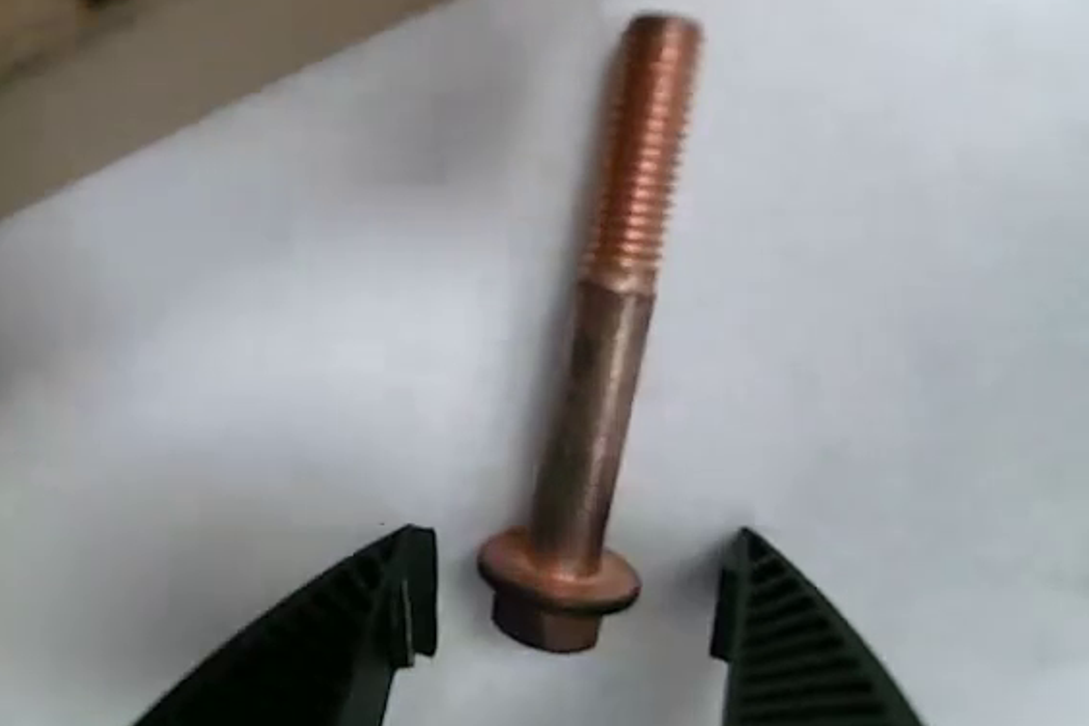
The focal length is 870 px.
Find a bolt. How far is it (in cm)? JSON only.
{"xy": [616, 338], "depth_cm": 12.1}
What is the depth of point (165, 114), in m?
0.113
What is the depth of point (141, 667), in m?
0.142
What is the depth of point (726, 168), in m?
0.123
